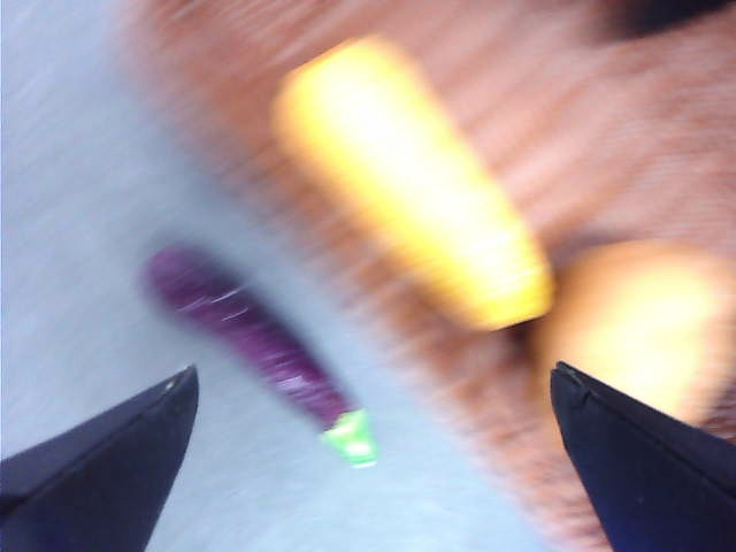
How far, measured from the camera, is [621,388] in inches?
9.30

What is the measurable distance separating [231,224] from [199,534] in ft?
0.62

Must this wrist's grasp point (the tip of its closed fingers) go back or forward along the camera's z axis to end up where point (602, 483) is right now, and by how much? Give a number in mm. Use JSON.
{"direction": "back", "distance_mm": 30}

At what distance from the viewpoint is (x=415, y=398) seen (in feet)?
1.11

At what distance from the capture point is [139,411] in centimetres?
10.5

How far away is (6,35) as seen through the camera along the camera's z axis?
37.2cm

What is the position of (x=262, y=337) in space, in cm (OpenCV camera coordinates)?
(-6.6, 3.5, 30.4)

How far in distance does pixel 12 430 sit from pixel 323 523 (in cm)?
18.8

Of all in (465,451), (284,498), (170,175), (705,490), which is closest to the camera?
(705,490)

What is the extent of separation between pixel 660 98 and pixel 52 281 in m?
0.37

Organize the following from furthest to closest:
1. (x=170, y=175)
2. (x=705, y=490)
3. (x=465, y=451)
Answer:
(x=170, y=175)
(x=465, y=451)
(x=705, y=490)

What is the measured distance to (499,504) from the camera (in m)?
0.33

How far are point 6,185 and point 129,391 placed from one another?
0.16 m

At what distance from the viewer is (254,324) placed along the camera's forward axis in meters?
0.31

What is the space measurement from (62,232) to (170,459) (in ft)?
0.95

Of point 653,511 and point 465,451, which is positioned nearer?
point 653,511

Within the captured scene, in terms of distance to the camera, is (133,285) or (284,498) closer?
(284,498)

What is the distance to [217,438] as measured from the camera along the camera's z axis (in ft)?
1.03

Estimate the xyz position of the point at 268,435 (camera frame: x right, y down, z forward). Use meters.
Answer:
(-0.066, 0.097, 0.319)

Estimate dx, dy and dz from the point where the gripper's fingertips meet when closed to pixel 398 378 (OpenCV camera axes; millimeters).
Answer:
(14, 40, 207)

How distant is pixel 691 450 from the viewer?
0.288 ft

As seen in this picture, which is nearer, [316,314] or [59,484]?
[59,484]

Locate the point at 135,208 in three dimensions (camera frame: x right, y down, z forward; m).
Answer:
(-0.160, -0.045, 0.349)

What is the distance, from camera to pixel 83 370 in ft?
1.04

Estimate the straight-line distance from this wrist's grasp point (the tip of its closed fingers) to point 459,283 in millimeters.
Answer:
128

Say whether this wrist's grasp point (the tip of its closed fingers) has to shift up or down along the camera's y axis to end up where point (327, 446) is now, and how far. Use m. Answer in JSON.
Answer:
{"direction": "down", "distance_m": 0.078}

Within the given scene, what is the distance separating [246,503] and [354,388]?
3.59 inches
